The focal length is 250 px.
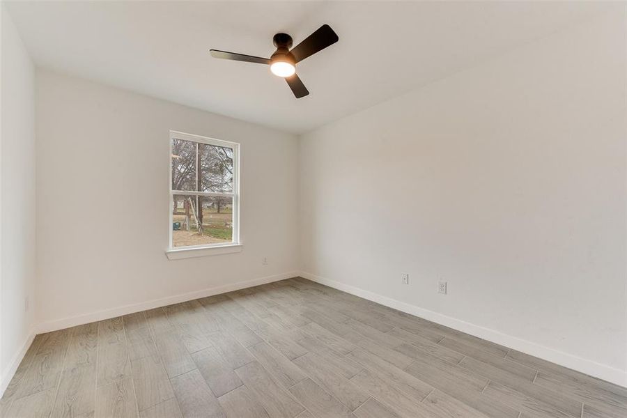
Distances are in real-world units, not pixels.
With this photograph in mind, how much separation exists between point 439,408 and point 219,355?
1.61 metres

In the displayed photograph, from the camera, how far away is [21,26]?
1811mm

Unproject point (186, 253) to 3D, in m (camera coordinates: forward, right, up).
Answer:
(3.13, -1.62, -0.57)

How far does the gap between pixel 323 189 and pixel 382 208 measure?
3.72ft

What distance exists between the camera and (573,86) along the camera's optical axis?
1.84 m

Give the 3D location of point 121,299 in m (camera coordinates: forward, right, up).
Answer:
(2.71, -2.12, -1.00)

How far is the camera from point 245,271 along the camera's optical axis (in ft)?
12.2

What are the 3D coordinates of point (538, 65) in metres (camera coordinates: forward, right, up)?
(1.97, 1.81, 1.16)

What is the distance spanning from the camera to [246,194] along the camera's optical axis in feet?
12.2

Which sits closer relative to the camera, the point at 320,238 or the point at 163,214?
the point at 163,214

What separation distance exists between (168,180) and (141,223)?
0.58m

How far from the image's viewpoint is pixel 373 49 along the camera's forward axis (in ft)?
6.78

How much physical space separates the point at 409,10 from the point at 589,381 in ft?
9.37

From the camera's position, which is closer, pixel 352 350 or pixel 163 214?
pixel 352 350

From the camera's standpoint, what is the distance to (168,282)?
119 inches

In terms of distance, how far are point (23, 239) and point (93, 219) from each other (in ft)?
1.90

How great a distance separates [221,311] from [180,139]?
7.29 feet

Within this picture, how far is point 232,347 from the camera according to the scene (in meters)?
2.12

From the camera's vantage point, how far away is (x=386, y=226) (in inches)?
120

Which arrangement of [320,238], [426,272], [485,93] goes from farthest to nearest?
1. [320,238]
2. [426,272]
3. [485,93]

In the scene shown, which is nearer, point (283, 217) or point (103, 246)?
point (103, 246)

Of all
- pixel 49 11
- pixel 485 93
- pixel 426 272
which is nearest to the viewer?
pixel 49 11

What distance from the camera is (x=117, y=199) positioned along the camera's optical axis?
8.85ft
